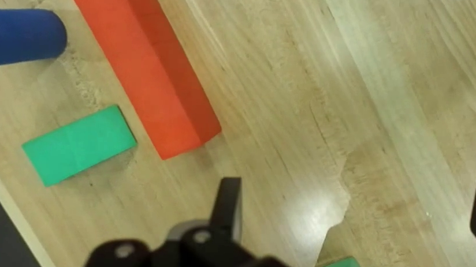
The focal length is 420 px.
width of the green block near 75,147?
3.6 cm
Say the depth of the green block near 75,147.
32.7 cm
